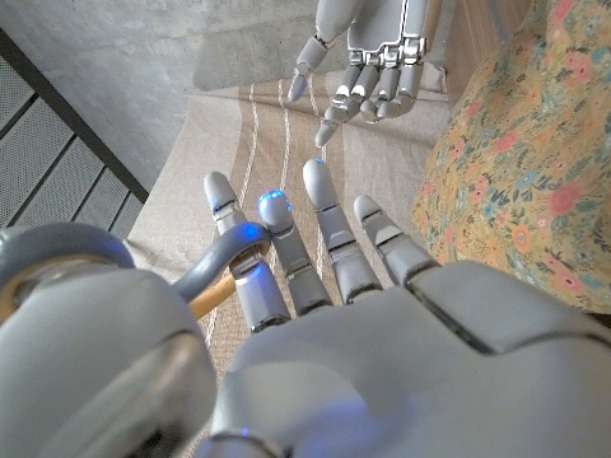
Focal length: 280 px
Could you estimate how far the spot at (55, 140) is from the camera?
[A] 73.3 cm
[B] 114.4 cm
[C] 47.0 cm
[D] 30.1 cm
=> B
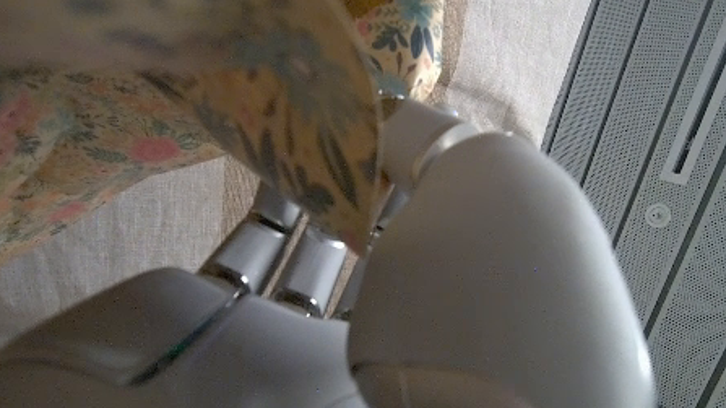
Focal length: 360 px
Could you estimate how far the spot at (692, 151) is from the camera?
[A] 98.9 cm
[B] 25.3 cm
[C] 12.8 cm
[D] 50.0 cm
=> A
